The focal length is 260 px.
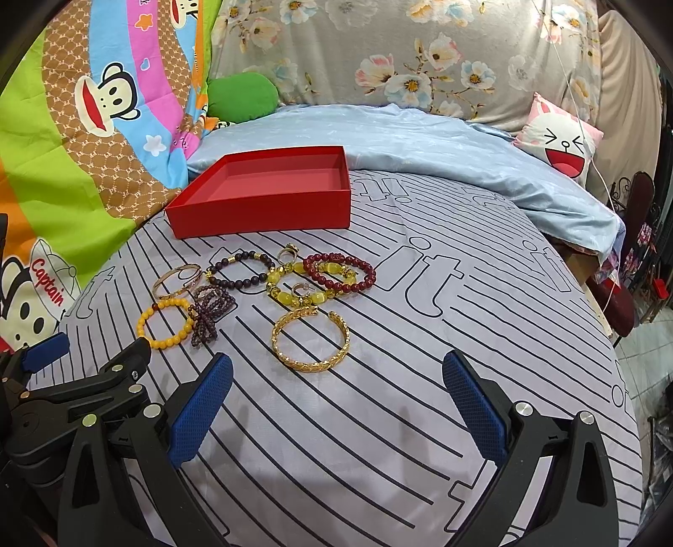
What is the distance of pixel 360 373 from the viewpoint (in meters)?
0.175

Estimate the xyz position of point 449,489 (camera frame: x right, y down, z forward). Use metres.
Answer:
(0.067, 0.124, 0.109)

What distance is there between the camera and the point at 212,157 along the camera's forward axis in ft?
1.584

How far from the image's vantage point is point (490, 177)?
1.464ft

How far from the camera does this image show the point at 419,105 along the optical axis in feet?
3.222

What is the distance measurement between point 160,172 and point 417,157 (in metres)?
0.533

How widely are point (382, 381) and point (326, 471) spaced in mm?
73

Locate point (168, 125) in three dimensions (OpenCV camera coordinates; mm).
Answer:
(-420, -391, 458)

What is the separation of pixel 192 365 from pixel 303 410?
96 mm

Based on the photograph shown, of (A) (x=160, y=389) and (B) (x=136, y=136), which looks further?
(B) (x=136, y=136)

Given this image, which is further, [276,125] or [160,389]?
[276,125]

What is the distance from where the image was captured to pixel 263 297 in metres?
0.230

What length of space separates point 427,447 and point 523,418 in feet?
0.315

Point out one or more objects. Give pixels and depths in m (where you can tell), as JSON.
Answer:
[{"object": "floral backdrop", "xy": [420, 55]}, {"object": "laughing-face cushion", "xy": [559, 139]}, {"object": "striped grey sheet", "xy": [442, 336], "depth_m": 0.195}, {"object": "rumpled blue quilt", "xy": [420, 139], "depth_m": 0.603}]

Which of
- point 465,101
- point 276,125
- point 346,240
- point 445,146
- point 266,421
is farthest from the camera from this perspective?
point 465,101

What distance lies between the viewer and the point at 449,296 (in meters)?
0.228

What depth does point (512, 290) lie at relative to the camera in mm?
230

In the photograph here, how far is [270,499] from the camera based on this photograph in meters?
0.108
